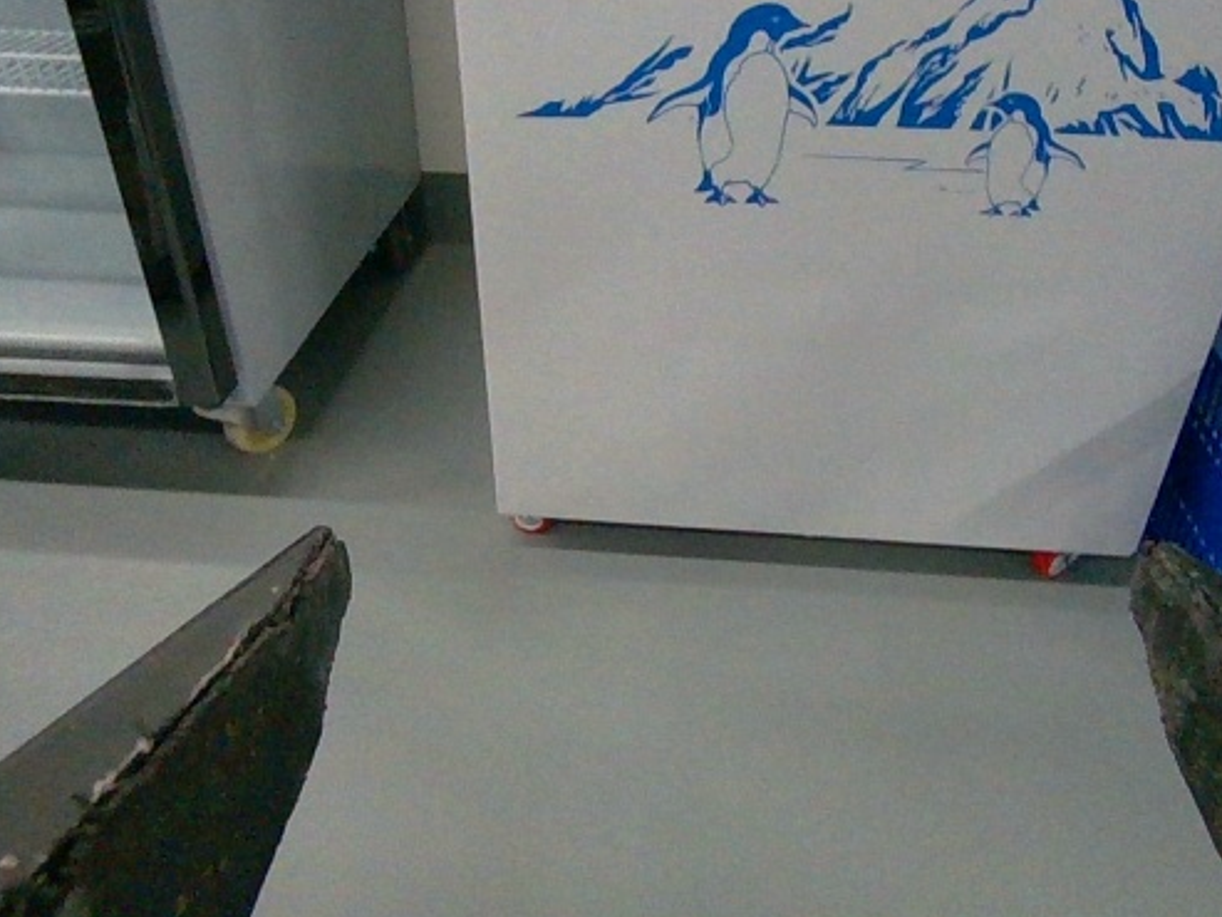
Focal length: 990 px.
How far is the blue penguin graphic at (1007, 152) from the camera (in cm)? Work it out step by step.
Physical size ≈ 6.5 cm
Opposite edges: (978, 115), (1041, 195)
Apparent size = √((1041 − 978)² + (195 − 115)²) = 102 px
Depth = focal length × physical size ÷ apparent size = 990 × 6.5 ÷ 102 = 63.1 cm
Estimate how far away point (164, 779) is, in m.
0.069
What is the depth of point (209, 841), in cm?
7.6
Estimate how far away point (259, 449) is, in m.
0.874
